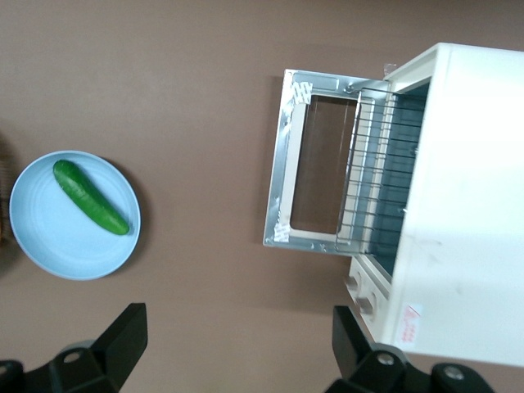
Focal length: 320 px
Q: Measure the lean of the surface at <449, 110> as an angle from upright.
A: approximately 89 degrees
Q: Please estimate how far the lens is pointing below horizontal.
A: approximately 82 degrees
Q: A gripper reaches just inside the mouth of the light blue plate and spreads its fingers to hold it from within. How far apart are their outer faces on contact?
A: approximately 8 inches
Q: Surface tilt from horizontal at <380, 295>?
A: approximately 88 degrees
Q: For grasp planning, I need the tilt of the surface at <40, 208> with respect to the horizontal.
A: approximately 16 degrees
